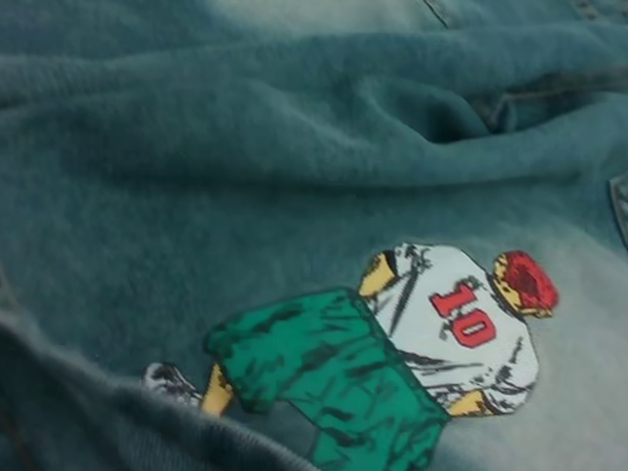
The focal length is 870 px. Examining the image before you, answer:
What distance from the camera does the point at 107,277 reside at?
0.690 ft

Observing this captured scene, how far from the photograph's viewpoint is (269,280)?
0.774ft

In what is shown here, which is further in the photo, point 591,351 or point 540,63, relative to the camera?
point 540,63

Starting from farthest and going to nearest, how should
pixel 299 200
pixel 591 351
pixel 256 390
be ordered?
pixel 591 351 → pixel 299 200 → pixel 256 390

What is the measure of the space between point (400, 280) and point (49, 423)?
11.6cm

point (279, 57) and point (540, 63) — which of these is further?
point (540, 63)

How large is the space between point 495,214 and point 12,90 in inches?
6.50

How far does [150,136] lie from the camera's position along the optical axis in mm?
224

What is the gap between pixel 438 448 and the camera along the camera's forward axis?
233mm

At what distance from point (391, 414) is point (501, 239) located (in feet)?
0.30

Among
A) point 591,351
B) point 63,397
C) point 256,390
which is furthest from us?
point 591,351

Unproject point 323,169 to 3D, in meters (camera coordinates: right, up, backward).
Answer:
(0.003, 0.019, -0.250)

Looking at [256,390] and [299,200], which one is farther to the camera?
[299,200]

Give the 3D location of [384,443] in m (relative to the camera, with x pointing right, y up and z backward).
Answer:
(0.018, -0.053, -0.225)

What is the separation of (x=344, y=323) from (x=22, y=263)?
0.09m

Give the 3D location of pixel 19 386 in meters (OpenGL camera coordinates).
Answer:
(-0.063, -0.032, -0.185)

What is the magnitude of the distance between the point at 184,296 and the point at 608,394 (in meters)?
0.14

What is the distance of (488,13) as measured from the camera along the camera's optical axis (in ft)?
1.29

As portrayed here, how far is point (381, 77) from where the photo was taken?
285mm

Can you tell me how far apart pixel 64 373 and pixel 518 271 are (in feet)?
0.53

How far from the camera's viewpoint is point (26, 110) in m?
0.21

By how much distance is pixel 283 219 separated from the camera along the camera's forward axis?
0.25 meters

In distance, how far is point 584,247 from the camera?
12.50 inches
